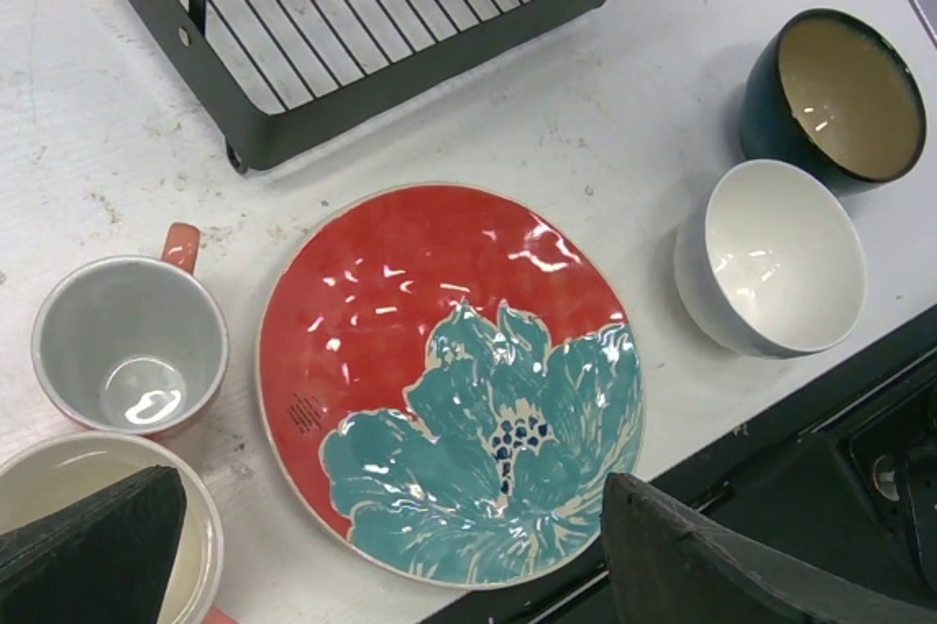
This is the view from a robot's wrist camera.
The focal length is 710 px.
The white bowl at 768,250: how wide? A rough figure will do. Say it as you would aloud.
one hundred twelve millimetres

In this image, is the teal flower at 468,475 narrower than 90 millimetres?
no

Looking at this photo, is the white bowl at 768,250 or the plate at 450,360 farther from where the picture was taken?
the white bowl

